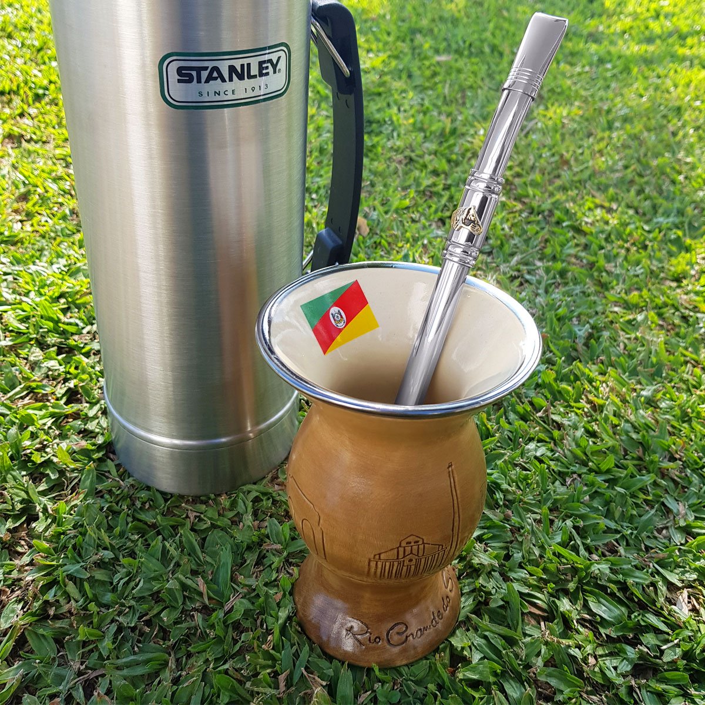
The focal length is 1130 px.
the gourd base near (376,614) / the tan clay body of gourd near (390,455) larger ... tan clay body of gourd
